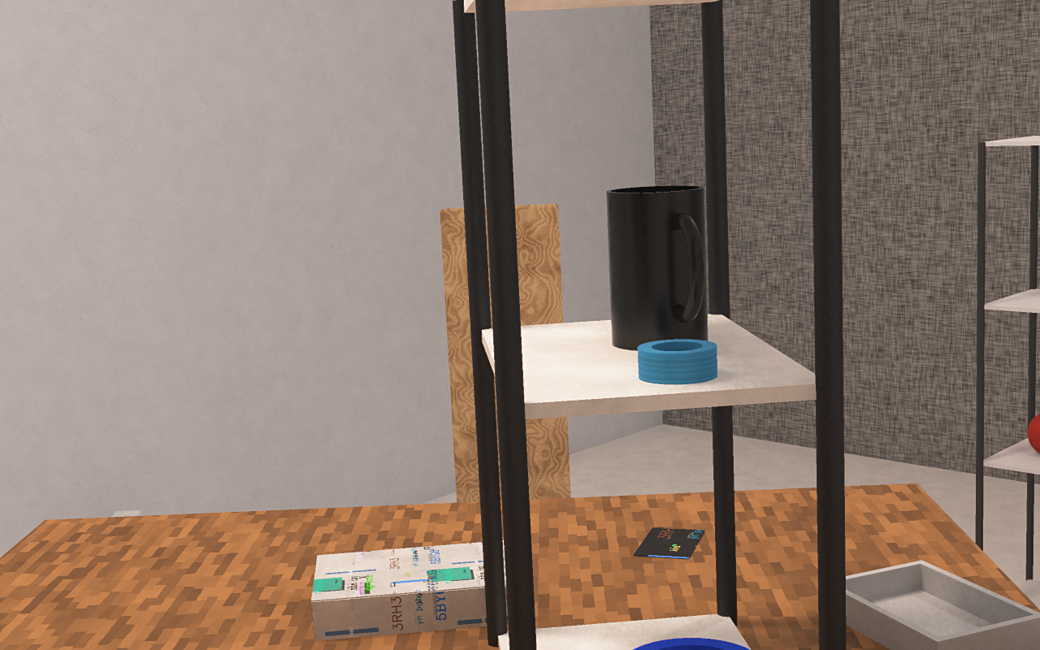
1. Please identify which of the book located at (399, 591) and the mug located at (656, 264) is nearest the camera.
Comparing how far the book located at (399, 591) and the mug located at (656, 264) are from the camera, the nearer is the mug.
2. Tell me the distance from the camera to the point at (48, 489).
The camera is separated from the point at (48, 489) by 141 in.
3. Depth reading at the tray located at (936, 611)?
From where the picture was taken, the tray located at (936, 611) is about 44 in away.
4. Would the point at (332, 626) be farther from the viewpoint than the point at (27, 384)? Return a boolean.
false
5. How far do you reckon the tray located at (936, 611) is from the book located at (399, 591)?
The direct distance between the tray located at (936, 611) and the book located at (399, 591) works out to 17 in.
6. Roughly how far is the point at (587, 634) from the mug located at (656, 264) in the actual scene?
The 3D distance between the point at (587, 634) and the mug located at (656, 264) comes to 13 in.
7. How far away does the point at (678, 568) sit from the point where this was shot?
The camera is separated from the point at (678, 568) by 49 in.
